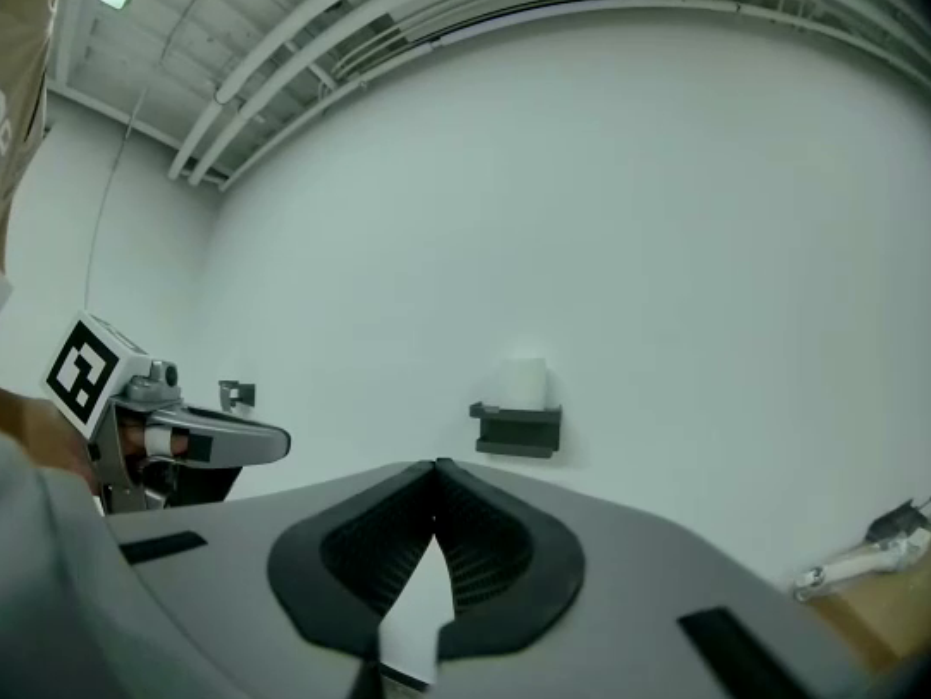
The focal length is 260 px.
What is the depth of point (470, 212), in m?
0.66
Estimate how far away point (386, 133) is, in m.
0.89
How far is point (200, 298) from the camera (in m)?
1.51
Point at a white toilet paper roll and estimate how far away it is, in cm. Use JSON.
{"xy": [522, 377], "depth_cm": 46.1}
